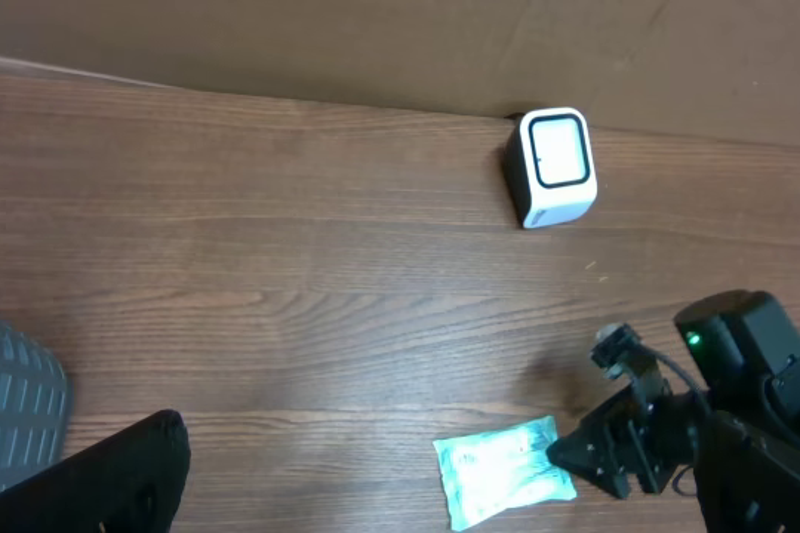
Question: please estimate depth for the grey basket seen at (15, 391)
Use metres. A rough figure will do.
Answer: Around 0.34 metres.

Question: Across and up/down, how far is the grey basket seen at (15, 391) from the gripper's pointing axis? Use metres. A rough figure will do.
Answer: The gripper should go 0.30 metres to the left and 0.16 metres down.

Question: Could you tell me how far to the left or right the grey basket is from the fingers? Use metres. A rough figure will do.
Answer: It comes to 0.30 metres to the left.

